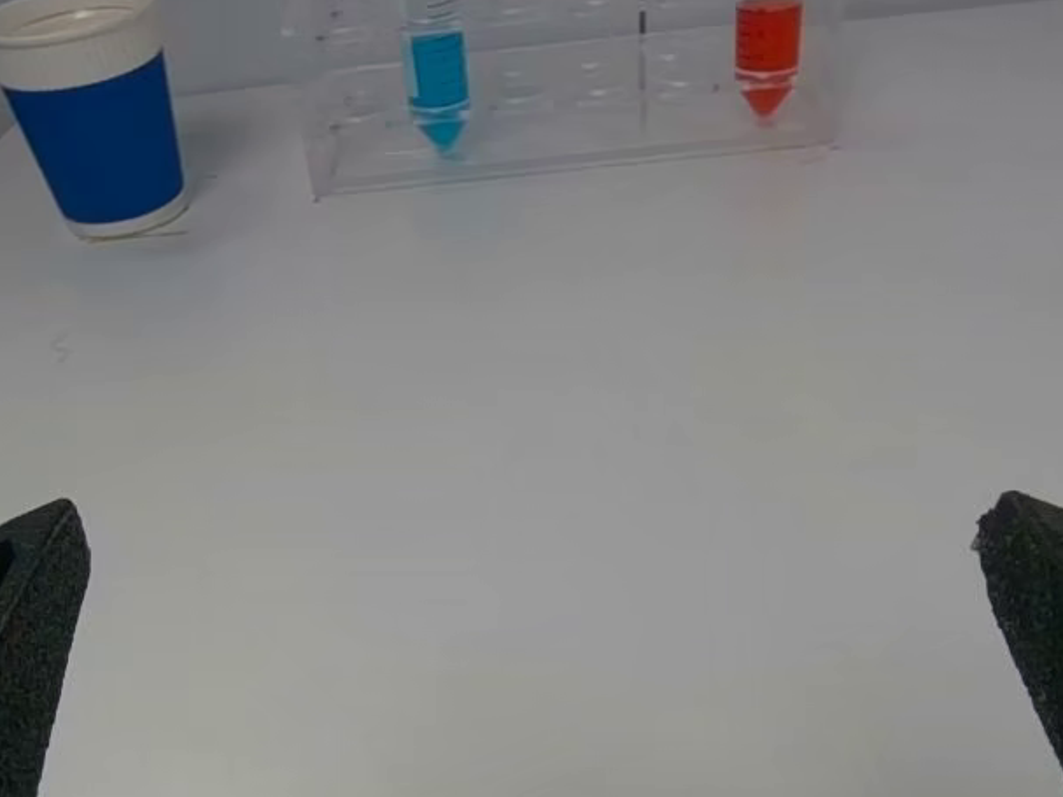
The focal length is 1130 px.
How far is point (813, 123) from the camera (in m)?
0.506
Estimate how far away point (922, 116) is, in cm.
51.5
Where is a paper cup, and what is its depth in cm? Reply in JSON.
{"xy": [76, 49], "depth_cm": 45.3}
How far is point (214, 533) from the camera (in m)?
0.339
